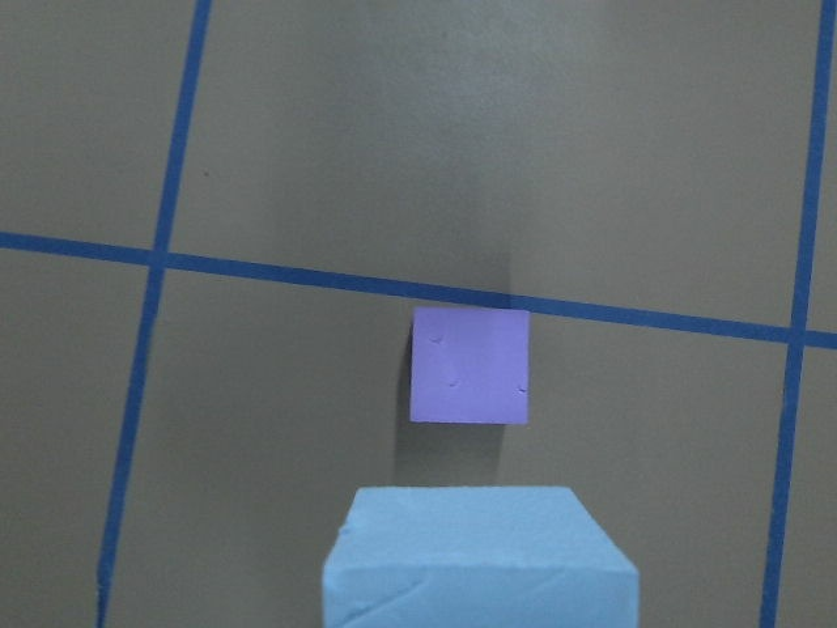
Suppose a haze effect is added that grows stronger toward the top of the picture; which of the purple block at pixel 468,349 or the blue block at pixel 475,556 looks hazier?
A. the purple block
B. the blue block
=> A
In a y-up frame laid over the photo, is the y component of the offset vector from the blue block at pixel 475,556 toward the purple block at pixel 468,349 positive or negative?
A. negative
B. positive
=> B
